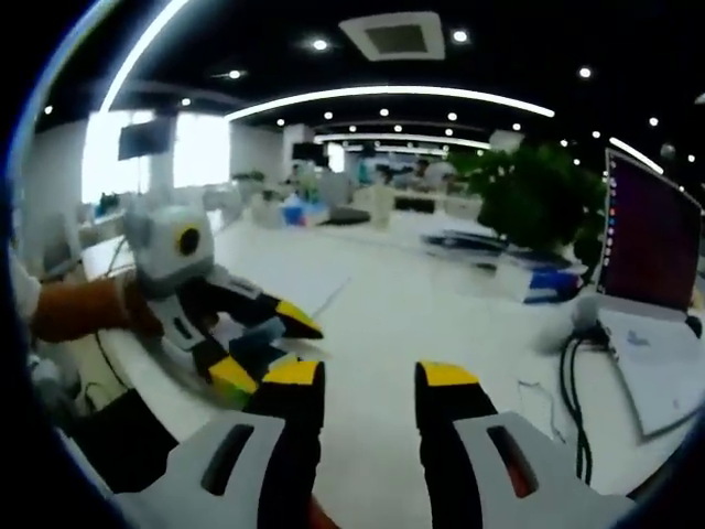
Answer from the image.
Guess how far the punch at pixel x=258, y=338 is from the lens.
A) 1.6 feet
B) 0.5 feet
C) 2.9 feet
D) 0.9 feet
B)
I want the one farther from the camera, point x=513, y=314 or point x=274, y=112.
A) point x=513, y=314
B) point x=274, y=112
B)
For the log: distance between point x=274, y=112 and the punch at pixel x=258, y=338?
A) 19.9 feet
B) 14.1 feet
A)
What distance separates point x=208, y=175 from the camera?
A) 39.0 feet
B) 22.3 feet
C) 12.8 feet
C)
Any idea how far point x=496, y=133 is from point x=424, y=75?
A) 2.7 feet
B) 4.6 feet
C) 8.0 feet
C)
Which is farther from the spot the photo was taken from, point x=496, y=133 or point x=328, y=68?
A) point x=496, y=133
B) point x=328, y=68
A)
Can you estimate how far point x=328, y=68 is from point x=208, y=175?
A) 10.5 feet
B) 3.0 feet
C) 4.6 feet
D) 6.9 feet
A)
